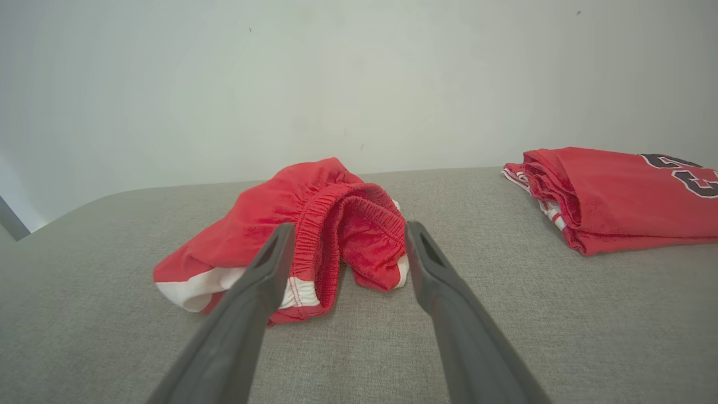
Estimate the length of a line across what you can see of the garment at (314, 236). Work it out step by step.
Physical span ≈ 19.7 cm
Edges: (161, 291), (397, 207)
Span in the image = √((397 − 161)² + (291 − 207)²) = 251 px
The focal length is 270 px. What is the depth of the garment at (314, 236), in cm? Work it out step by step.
Depth = focal length × physical span / span in the image = 270 × 19.7 / 251 = 21.2 cm
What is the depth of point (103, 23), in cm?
54.4
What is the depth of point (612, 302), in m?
0.188
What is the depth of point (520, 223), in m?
0.273
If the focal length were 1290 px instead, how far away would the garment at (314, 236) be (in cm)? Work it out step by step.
Depth = focal length × physical span / span in the image = 1290 × 19.7 / 251 = 101.2 cm
